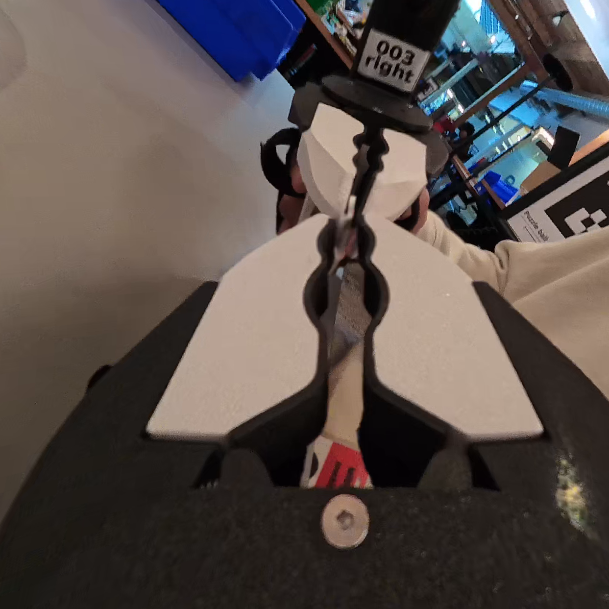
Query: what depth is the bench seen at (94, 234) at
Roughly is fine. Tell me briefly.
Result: Along the camera's viewing axis, the bench seen at (94, 234) is 22 centimetres out.
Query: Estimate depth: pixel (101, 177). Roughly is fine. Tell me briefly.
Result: The distance from the camera to pixel (101, 177) is 24 centimetres.
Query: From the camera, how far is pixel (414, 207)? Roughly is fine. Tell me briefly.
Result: From the viewpoint of this photo, pixel (414, 207) is 22 centimetres away.
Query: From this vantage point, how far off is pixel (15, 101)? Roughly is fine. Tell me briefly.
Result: Along the camera's viewing axis, pixel (15, 101) is 22 centimetres out.
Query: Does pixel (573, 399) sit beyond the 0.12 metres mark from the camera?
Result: No.
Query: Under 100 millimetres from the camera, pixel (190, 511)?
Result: Yes.
